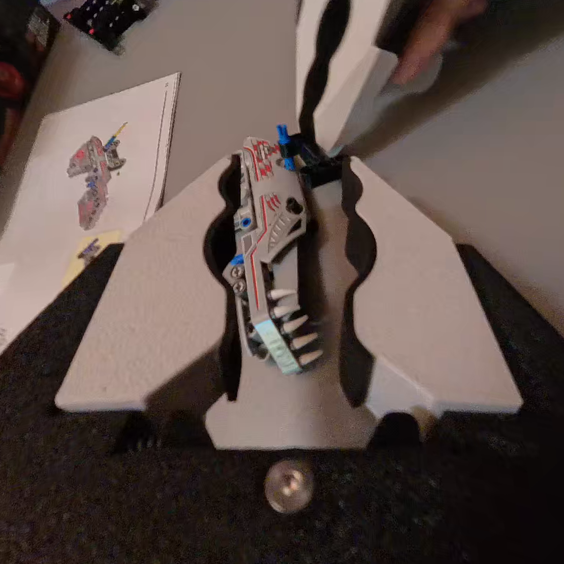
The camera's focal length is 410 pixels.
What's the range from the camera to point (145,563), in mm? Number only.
51

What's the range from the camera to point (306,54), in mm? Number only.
182

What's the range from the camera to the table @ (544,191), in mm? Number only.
169

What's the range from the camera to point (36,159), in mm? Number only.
307

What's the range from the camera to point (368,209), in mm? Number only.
104

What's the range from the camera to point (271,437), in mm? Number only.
184

